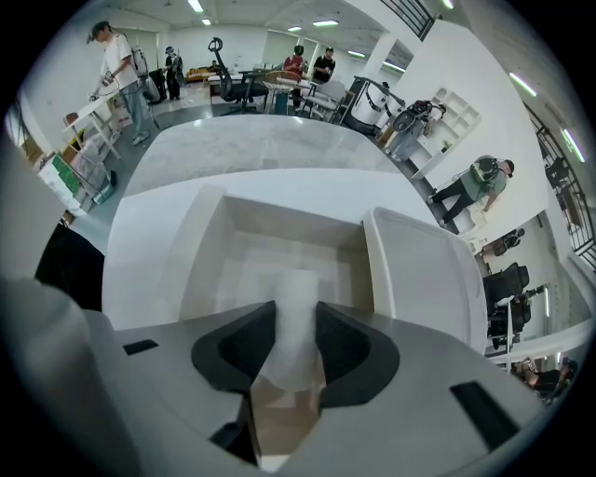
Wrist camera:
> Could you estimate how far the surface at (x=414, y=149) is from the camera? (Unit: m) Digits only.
2.147
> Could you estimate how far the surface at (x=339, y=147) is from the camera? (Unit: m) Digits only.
0.324
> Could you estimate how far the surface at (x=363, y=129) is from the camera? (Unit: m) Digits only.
2.231
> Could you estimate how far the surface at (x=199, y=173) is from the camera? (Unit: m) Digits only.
0.189
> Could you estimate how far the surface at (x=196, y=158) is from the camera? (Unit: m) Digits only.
0.201
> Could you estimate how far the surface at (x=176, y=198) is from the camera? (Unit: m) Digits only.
0.152
